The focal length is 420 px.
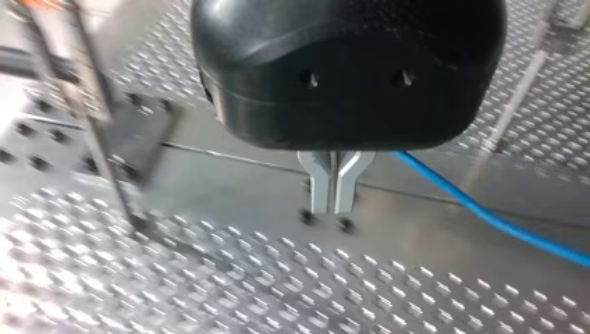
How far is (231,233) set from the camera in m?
0.310

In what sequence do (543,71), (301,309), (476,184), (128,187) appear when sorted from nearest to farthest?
1. (301,309)
2. (128,187)
3. (476,184)
4. (543,71)

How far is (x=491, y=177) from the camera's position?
372 millimetres

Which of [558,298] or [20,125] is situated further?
[20,125]

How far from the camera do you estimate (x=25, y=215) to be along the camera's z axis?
0.301 metres

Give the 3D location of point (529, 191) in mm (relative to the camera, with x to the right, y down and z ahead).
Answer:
(198, 10, 365)

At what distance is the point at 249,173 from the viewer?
348 millimetres

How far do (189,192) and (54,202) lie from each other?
0.313 ft

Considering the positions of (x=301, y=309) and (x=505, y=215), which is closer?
(x=301, y=309)

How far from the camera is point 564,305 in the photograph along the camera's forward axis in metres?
0.297

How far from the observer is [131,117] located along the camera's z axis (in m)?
0.370

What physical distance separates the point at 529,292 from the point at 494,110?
203 mm

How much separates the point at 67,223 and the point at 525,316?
324 millimetres

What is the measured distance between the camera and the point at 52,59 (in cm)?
20.4

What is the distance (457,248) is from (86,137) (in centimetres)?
31.1

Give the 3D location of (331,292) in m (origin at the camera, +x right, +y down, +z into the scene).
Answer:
(0.022, 0.076, 0.286)

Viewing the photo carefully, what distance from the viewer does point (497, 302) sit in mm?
293

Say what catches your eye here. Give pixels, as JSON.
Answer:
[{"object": "cable", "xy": [480, 212]}]
